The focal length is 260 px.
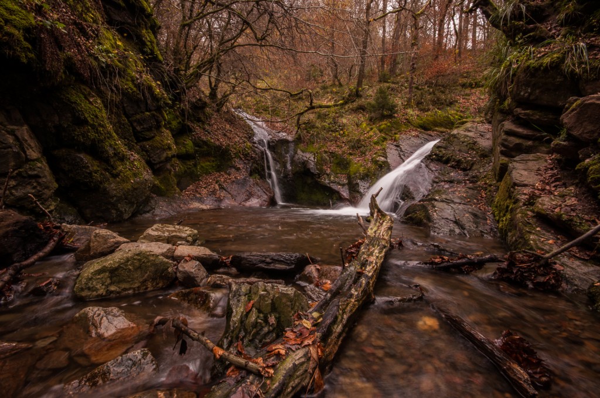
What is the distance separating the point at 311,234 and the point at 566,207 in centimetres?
462

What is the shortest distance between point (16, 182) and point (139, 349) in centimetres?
426

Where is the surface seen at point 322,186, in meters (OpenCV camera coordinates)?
(0.97, -0.55, 11.14)

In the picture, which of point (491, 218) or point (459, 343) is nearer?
point (459, 343)

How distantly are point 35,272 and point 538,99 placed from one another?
31.4 feet

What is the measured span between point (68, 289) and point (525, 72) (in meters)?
9.09

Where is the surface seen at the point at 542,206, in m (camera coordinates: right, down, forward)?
(4.14, 0.12, 4.41)

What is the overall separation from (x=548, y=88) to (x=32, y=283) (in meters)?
9.41

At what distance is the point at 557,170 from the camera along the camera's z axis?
193 inches

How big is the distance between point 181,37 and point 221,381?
11283 millimetres

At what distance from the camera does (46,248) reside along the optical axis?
3.89m

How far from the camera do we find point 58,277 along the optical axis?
139 inches

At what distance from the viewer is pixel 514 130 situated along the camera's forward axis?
6285 mm

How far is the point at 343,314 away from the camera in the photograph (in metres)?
2.43

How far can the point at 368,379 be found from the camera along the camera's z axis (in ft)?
6.73

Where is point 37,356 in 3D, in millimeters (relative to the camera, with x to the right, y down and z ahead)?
(-2284, 1365, 2252)

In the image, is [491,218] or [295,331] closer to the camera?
[295,331]

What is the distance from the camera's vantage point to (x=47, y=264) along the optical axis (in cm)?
385

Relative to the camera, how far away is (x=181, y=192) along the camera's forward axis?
29.6ft

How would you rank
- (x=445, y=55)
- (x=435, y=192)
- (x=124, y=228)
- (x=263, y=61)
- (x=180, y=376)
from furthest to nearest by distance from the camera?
(x=445, y=55) > (x=263, y=61) > (x=435, y=192) > (x=124, y=228) > (x=180, y=376)

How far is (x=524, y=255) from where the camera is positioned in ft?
12.7

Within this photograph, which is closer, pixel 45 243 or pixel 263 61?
pixel 45 243

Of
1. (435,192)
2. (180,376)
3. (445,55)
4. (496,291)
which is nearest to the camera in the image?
(180,376)
